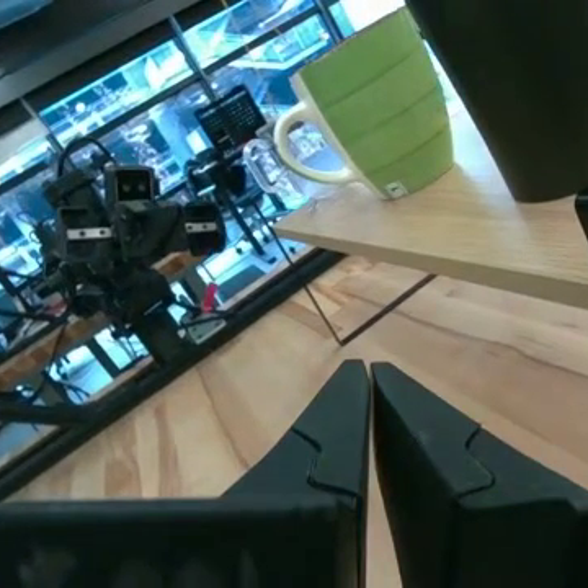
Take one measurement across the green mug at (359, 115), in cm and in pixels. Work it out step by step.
True span ≈ 10.2 cm
Opposite edges: (328, 52), (400, 197)
Span in the image = sqrt((400 - 328)^2 + (197 - 52)^2) = 162 px
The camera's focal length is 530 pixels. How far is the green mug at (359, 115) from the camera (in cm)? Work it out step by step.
Depth = focal length * true span / span in the image = 530 * 10.2 / 162 = 33.4 cm
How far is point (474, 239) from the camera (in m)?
0.241
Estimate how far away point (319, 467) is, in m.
0.063
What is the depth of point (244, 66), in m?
3.736
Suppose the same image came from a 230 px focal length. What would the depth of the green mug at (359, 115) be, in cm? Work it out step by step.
Depth = focal length * true span / span in the image = 230 * 10.2 / 162 = 14.5 cm
